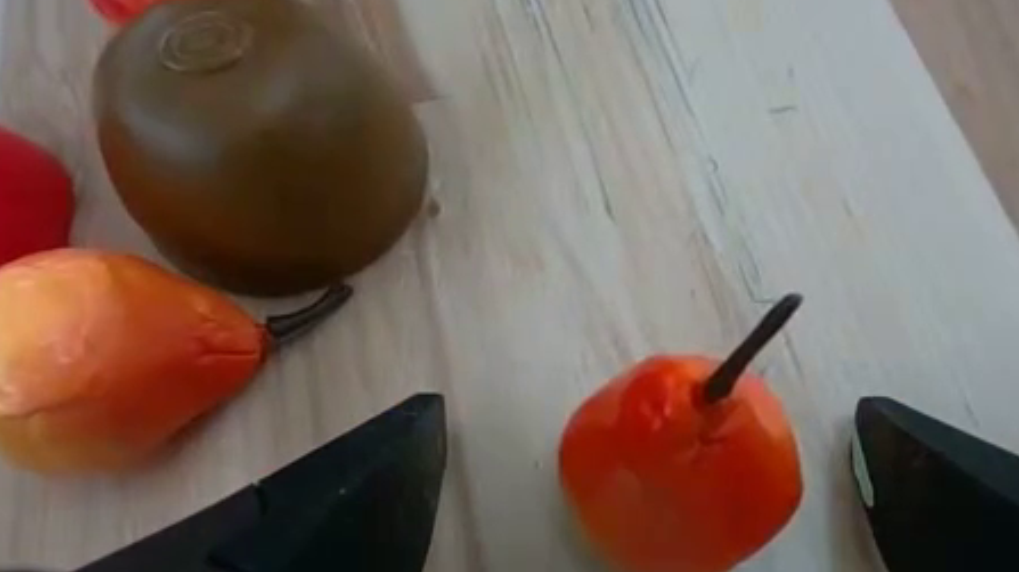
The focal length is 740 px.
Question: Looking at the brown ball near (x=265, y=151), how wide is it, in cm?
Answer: About 4.4 cm.

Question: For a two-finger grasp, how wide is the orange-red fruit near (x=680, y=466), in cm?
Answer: About 2.9 cm.

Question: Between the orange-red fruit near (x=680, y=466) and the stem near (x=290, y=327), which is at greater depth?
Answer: The stem.

